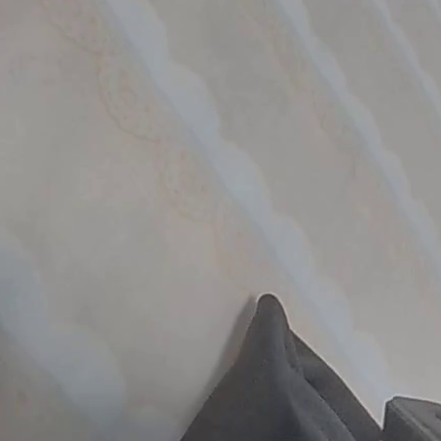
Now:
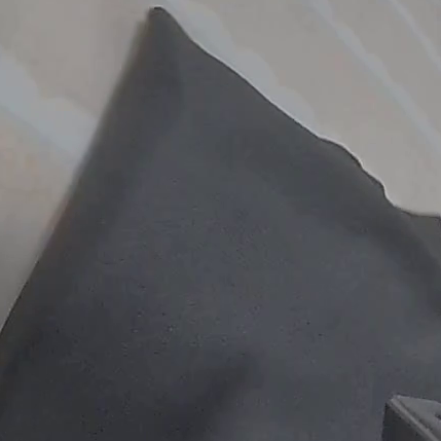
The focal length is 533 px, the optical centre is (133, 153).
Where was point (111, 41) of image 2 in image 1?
[221, 333]
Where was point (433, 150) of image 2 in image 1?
out of view
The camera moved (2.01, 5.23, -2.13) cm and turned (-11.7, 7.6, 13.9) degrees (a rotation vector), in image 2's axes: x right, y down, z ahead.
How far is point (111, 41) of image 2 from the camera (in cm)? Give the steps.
Match in image 1: (221, 333)
Lens distortion: too large to triangulate
Depth ≈ 17.5 cm
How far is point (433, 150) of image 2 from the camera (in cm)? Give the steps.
Match in image 1: out of view, so can't triangulate
Depth ≈ 31.8 cm
